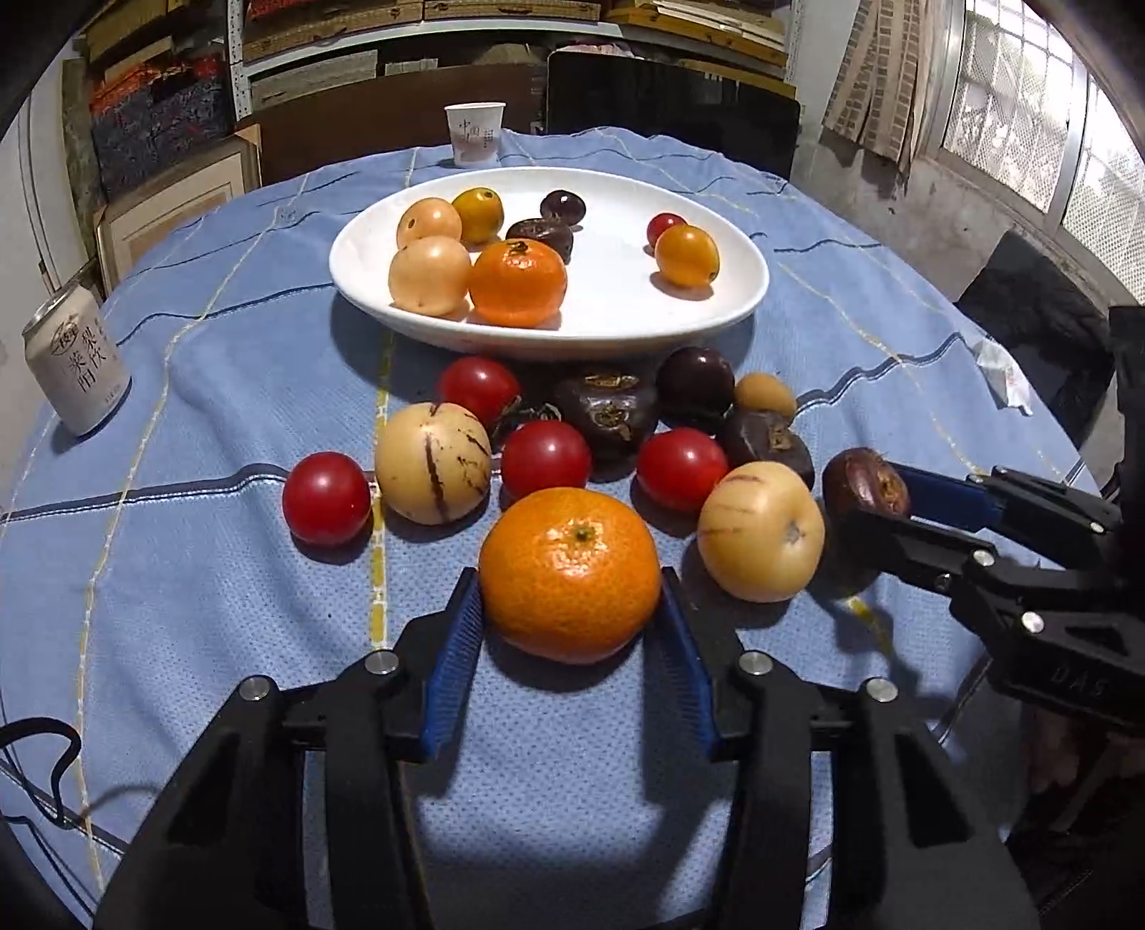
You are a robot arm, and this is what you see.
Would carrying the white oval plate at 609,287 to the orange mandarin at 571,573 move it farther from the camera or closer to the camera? closer
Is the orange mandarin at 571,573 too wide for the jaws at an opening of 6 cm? no
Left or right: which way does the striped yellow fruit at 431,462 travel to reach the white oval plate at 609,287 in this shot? right
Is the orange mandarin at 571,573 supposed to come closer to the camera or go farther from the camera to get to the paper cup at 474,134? farther
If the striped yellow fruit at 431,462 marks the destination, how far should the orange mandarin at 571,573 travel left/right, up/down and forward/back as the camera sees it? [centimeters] left: 4.0 cm, then up: 2.6 cm, then forward: 2.8 cm
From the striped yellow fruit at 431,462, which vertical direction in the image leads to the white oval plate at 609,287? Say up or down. up
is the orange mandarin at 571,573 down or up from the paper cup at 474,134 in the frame down
